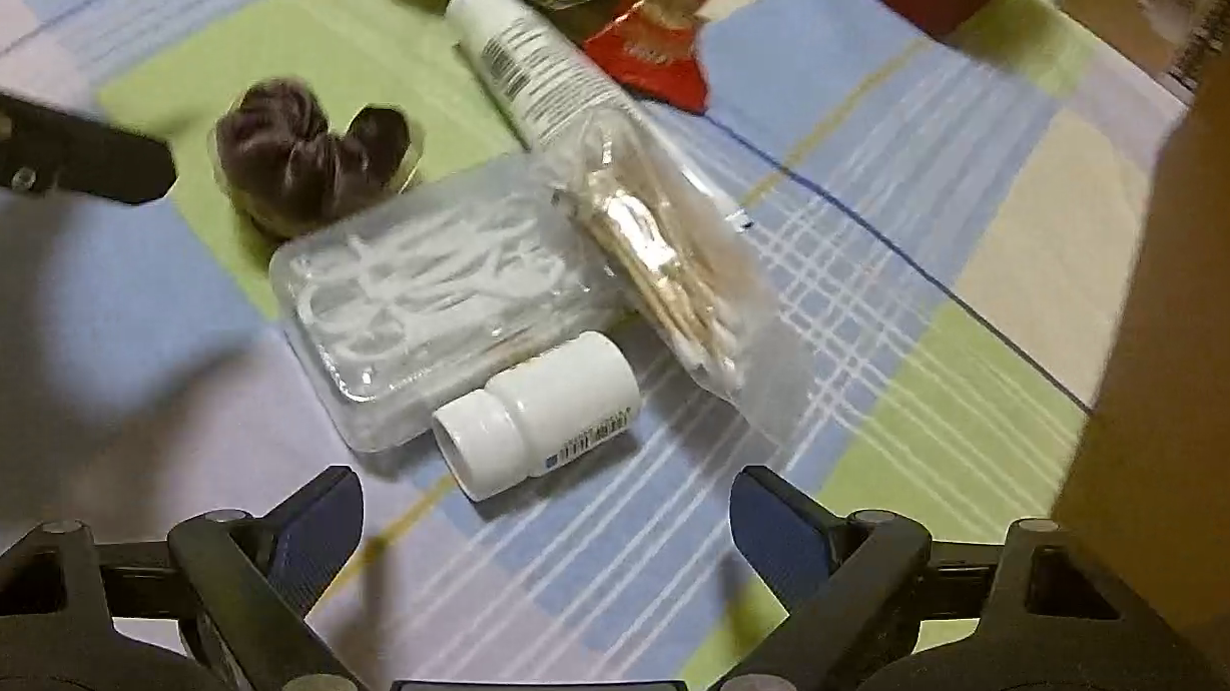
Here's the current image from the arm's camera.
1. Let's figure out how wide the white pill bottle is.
27 mm.
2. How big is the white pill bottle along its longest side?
50 mm.
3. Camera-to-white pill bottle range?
173 mm.
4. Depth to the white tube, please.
245 mm.
